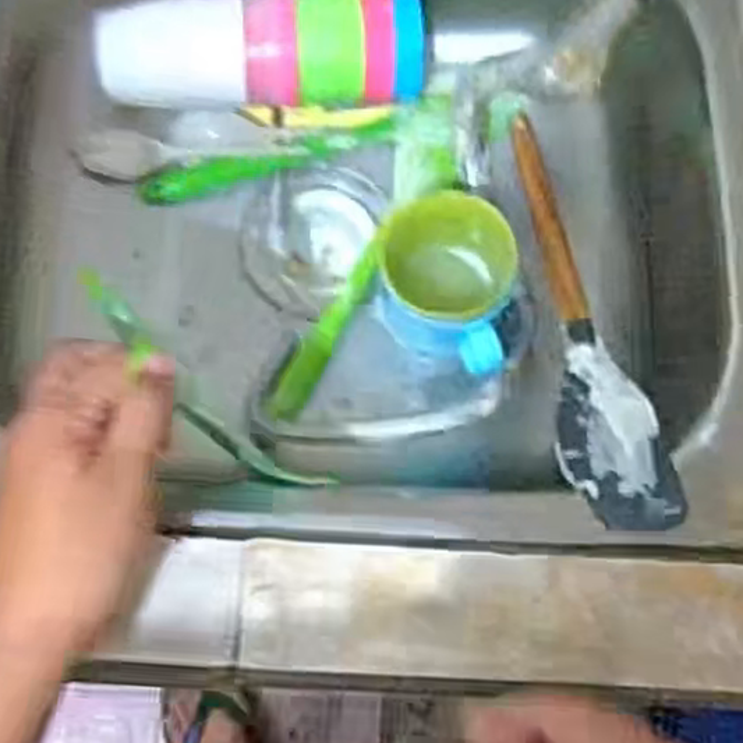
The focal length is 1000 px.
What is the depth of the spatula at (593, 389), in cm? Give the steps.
Edges: (515, 115), (659, 530)
Physical size ≈ 25.5 cm
Size in the image = √((659 - 515)² + (530 - 115)²) = 439 px
Distance = focal length · physical size / size in the image = 1000 · 25.5 / 439 = 58.1 cm
